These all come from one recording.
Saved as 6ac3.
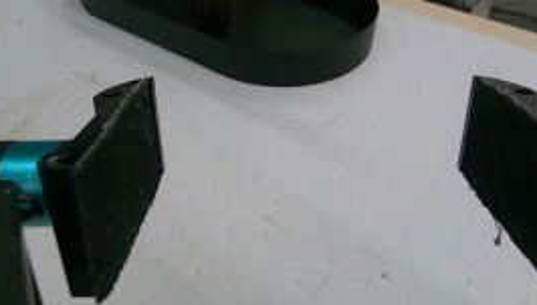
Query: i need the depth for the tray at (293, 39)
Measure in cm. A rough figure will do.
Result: Approx. 35 centimetres.
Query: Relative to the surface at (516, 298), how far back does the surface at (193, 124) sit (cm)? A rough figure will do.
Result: Approx. 8 centimetres.
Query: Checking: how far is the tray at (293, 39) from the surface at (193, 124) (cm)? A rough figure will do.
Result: Approx. 13 centimetres.
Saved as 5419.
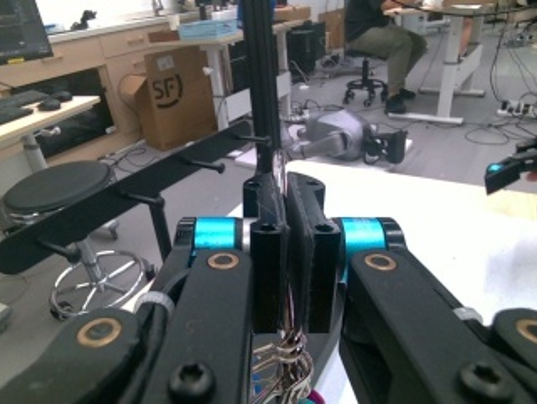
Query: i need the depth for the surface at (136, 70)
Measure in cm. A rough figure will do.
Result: Approx. 260 centimetres.
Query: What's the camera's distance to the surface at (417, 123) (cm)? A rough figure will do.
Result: Approx. 261 centimetres.
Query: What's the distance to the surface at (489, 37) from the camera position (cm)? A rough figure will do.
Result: Approx. 355 centimetres.
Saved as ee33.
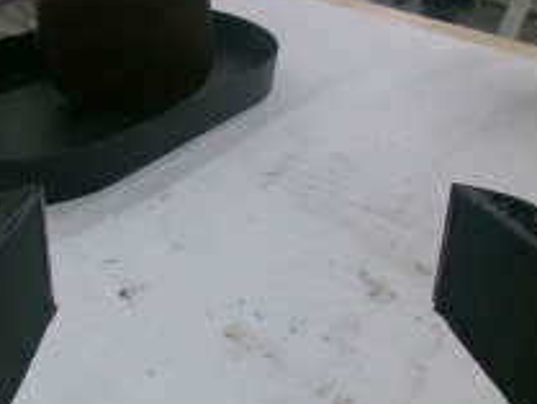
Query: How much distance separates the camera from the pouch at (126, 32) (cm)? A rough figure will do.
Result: Approx. 34 centimetres.
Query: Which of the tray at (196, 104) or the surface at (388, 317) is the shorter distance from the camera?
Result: The surface at (388, 317).
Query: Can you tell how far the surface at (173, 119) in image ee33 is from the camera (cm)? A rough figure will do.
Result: Approx. 33 centimetres.
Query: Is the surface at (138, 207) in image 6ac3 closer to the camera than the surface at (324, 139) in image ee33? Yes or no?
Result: Yes.
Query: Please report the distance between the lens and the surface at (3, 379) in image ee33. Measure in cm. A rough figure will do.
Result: Approx. 8 centimetres.
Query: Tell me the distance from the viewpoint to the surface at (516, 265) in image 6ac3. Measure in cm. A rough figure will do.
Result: Approx. 21 centimetres.
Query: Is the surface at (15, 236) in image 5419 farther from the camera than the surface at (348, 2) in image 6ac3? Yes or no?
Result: No.
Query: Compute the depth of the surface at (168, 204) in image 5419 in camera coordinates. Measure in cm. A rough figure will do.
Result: Approx. 193 centimetres.
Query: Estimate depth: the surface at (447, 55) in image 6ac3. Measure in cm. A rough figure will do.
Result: Approx. 34 centimetres.
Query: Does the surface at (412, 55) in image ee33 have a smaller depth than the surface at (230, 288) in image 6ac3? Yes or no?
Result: No.
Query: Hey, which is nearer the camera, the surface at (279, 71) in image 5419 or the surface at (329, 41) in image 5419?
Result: The surface at (279, 71) in image 5419.
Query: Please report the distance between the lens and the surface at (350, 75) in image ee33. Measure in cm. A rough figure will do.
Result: Approx. 48 centimetres.
